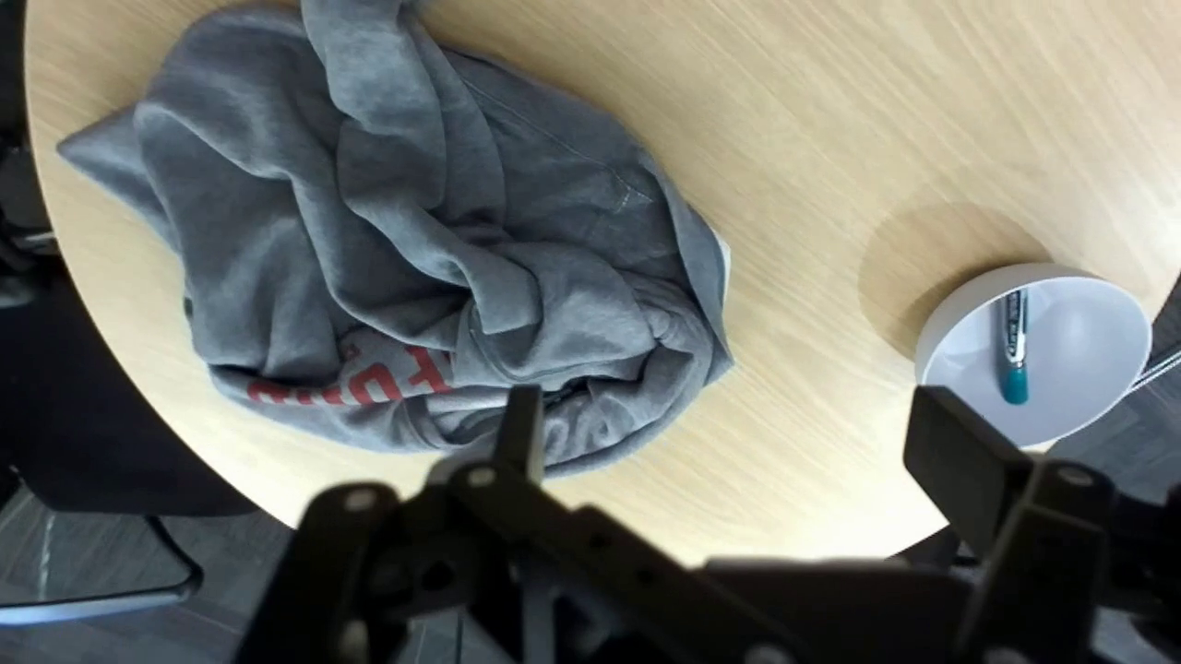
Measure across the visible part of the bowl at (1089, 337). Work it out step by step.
Actual size ≈ 16.8 cm
Opposite edges: (952, 293), (1120, 399)
Size in the image = √((1120 - 952)² + (399 - 293)²) = 199 px
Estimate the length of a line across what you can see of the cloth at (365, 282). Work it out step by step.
Actual size ≈ 34.0 cm
Opposite edges: (236, 400), (570, 98)
Size in the image = √((570 - 236)² + (400 - 98)²) = 450 px
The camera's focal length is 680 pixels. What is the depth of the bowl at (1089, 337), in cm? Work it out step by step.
Depth = focal length · actual size / size in the image = 680 · 16.8 / 199 = 57.4 cm
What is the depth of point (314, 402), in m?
0.518
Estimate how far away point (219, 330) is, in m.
0.486
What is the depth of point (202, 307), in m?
0.474
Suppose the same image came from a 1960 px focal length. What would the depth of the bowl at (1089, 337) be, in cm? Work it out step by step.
Depth = focal length · actual size / size in the image = 1960 · 16.8 / 199 = 165.5 cm
